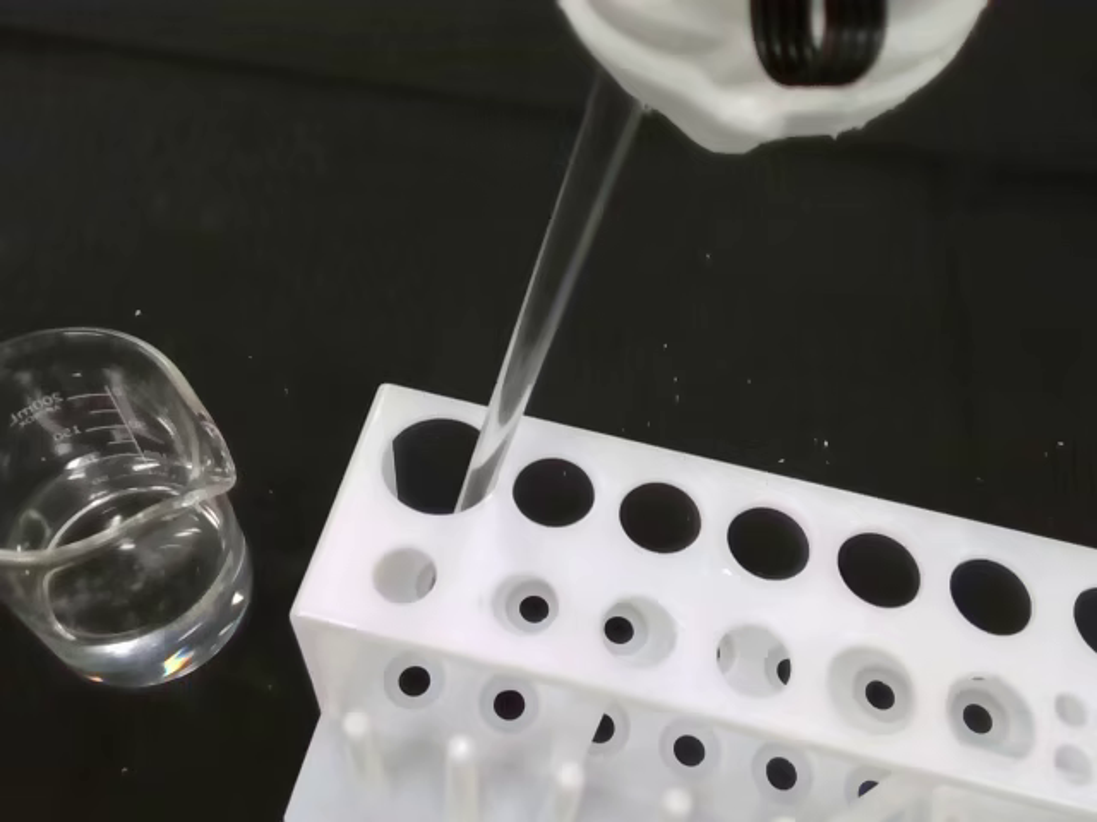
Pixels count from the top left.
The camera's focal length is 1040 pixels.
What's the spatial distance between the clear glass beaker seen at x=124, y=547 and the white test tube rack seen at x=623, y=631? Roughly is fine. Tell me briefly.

Around 12 centimeters.

